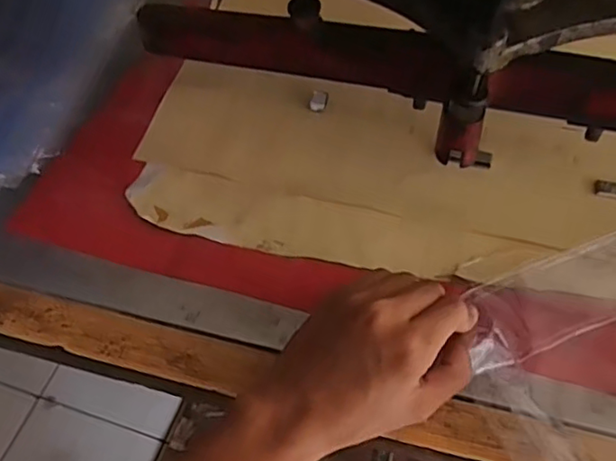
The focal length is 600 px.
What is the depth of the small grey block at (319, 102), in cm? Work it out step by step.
Endpoints: (318, 90), (318, 112)
Physical size ~ 1.8 cm
Size in the image = 112 - 90 = 22 px
Depth = focal length * physical size / size in the image = 600 * 1.8 / 22 = 49.1 cm
